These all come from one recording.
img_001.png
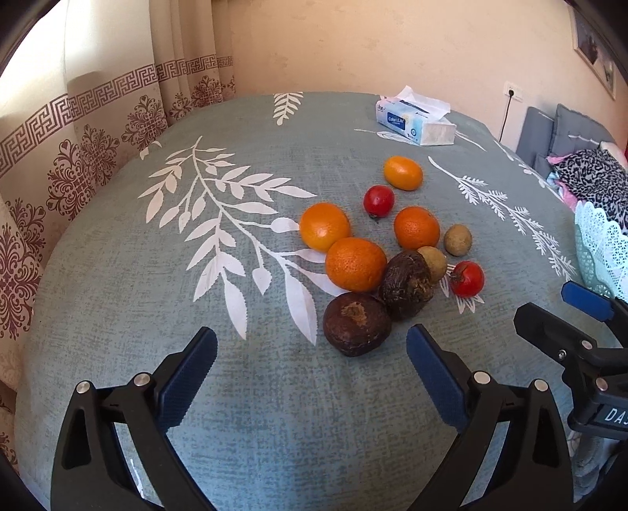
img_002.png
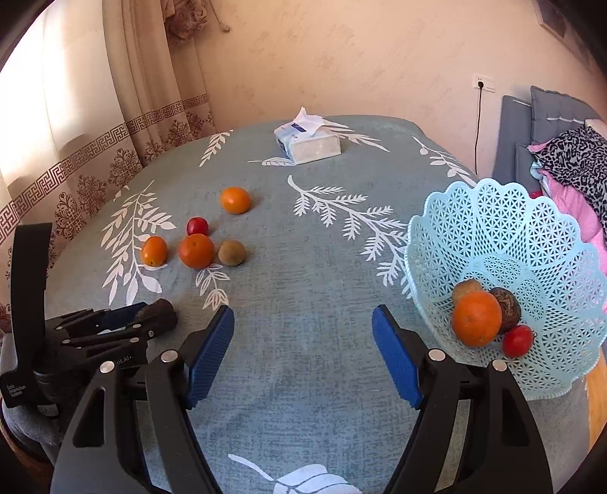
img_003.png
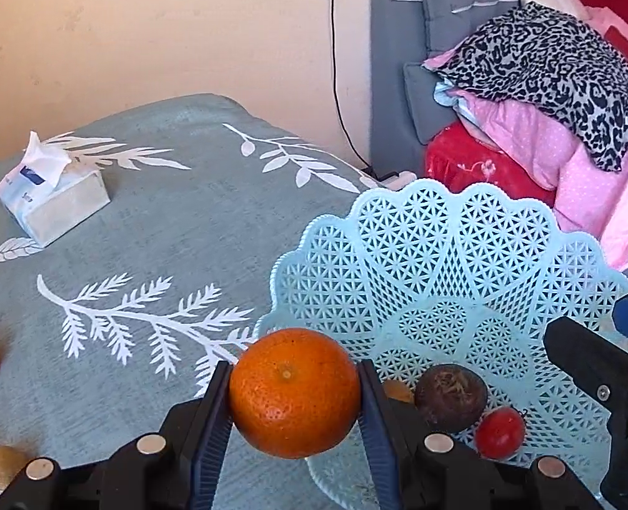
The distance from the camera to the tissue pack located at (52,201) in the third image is 29.9 cm.
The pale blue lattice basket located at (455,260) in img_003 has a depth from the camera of 25.4 cm.
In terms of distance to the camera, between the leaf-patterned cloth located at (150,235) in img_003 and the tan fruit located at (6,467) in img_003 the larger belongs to the leaf-patterned cloth.
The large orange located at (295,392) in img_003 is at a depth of 9.7 cm.
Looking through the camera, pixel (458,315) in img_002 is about 13.4 cm away.
